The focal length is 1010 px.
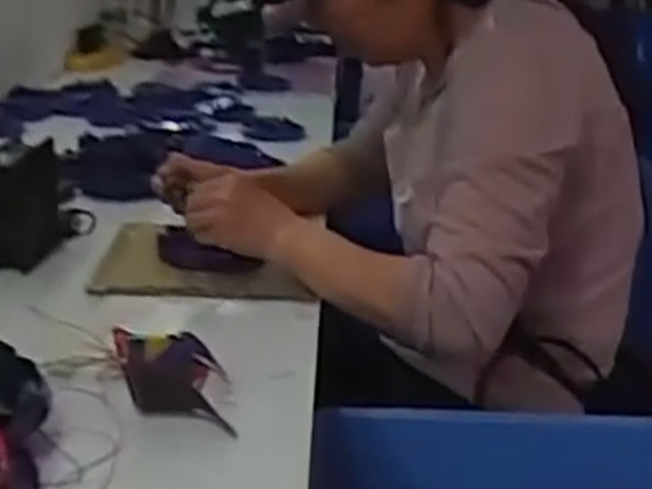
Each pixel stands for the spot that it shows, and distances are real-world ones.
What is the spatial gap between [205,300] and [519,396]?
33.7 cm

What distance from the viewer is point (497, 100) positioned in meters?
1.029

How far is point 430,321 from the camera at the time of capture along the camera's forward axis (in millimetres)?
937

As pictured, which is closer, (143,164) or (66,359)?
(66,359)

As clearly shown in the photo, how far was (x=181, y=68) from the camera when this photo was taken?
225.6 cm

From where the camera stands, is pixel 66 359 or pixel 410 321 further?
pixel 410 321

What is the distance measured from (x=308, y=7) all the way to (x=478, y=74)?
18.7 cm

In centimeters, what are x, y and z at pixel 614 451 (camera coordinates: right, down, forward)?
(26.5, 19.1, 91.4)

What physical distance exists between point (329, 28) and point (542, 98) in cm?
23.9

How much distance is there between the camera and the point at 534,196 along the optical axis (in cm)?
90.4

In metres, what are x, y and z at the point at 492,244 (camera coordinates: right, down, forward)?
(0.149, 0.000, 0.891)

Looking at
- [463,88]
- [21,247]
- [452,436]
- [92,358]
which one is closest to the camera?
[92,358]

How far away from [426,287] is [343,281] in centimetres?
8.1

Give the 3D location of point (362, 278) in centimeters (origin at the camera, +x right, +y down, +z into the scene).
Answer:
(3.4, 3.1, 93.5)

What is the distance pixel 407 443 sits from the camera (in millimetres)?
916

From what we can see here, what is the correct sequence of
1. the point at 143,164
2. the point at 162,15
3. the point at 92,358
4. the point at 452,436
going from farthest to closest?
the point at 162,15 > the point at 143,164 > the point at 452,436 > the point at 92,358

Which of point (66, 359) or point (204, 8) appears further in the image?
point (204, 8)

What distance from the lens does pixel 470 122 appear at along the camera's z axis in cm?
106.1

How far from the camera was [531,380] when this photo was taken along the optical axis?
1.027 m

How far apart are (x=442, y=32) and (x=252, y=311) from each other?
0.369 m

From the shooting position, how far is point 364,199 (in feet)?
3.880

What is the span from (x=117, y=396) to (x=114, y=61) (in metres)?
1.390

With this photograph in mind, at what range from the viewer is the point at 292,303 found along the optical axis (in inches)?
38.33
